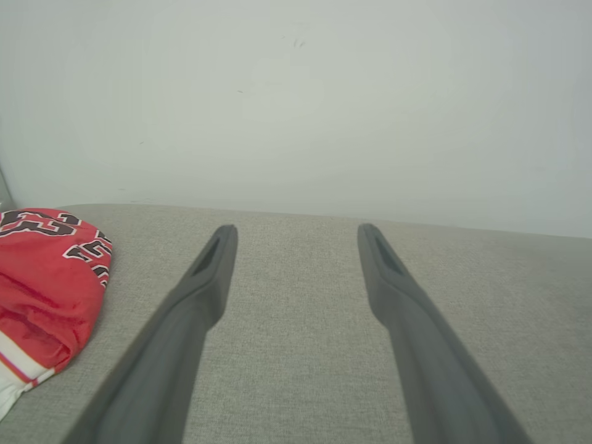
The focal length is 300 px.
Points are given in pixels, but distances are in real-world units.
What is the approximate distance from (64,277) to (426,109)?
0.625 metres

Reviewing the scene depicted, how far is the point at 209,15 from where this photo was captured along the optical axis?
523 mm

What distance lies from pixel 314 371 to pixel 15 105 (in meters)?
0.785

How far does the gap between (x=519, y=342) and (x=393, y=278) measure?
287 mm

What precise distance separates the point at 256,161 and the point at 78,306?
0.455 m

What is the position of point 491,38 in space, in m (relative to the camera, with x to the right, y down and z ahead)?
(0.364, -0.342, 0.521)

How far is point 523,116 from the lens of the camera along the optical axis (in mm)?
582

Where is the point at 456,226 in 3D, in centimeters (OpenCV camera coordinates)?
(38.6, 1.0, 70.6)

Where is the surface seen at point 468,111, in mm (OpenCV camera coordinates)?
(349, -223, 583)

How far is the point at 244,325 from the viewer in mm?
275

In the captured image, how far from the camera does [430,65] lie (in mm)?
547

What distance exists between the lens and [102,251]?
32.6 centimetres

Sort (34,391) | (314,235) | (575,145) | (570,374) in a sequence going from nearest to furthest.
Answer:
(34,391) < (570,374) < (314,235) < (575,145)

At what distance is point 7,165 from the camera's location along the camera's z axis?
26.57 inches

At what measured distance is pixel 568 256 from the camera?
1.400 ft

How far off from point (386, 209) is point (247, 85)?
1.319 ft

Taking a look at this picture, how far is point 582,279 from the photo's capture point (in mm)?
370

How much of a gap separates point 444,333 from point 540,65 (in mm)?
726

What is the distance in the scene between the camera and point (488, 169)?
63.8 cm

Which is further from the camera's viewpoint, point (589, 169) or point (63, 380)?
point (589, 169)

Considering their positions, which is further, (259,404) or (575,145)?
(575,145)

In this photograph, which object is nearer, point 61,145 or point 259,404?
point 259,404

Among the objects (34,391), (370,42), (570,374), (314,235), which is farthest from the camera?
(370,42)
